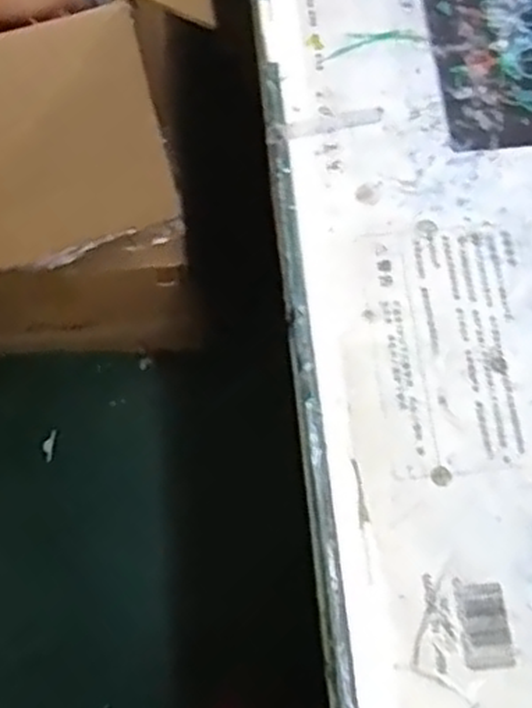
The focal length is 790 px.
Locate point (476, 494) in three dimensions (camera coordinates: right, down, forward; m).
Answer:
(0.104, 0.067, 0.405)

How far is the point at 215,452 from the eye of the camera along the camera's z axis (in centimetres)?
120.7

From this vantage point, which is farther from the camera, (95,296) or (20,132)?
(95,296)

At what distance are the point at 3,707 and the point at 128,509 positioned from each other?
0.919 feet

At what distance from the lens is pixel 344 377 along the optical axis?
420mm

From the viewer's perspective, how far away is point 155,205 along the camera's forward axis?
0.647 metres

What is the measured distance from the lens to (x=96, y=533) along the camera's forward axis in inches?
46.64

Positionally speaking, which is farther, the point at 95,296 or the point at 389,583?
the point at 95,296

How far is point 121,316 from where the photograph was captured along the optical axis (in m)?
1.028

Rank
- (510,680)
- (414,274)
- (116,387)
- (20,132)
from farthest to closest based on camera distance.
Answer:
(116,387) → (20,132) → (414,274) → (510,680)

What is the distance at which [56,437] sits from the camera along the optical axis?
1174 millimetres

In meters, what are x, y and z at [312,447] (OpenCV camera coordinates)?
(0.024, 0.045, 0.412)

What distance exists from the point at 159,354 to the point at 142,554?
0.283 m

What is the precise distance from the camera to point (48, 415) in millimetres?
1166

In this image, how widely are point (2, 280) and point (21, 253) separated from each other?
0.248 meters

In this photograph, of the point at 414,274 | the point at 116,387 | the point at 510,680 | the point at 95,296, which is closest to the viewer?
the point at 510,680

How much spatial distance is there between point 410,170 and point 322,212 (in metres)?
0.058

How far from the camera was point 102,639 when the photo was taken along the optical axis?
3.607ft

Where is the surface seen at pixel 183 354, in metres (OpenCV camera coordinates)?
(-0.123, -0.004, 1.197)

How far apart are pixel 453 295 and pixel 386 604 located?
0.522 feet

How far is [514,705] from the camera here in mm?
381

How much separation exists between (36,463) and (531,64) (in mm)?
907
